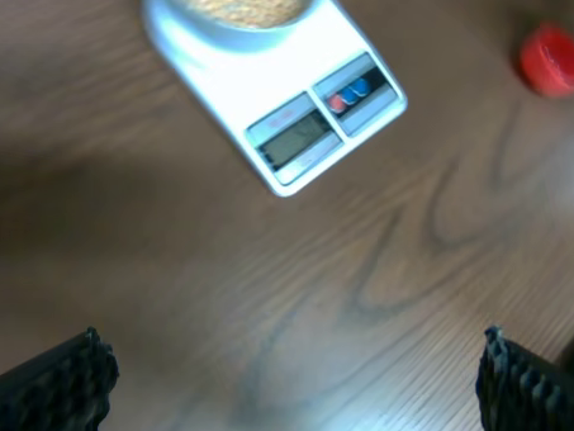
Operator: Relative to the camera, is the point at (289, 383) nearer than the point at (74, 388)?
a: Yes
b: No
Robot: b
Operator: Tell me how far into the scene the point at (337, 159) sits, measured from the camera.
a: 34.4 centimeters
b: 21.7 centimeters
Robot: a
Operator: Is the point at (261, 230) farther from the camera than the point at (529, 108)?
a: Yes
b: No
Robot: b
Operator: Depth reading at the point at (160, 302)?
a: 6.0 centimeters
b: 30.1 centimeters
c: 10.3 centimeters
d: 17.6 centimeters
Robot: b
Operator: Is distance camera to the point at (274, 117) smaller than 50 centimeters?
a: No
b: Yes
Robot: b
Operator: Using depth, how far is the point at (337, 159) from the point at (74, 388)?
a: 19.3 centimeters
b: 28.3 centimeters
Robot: b
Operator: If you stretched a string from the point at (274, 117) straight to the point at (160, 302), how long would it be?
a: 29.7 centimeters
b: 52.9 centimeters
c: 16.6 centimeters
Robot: c
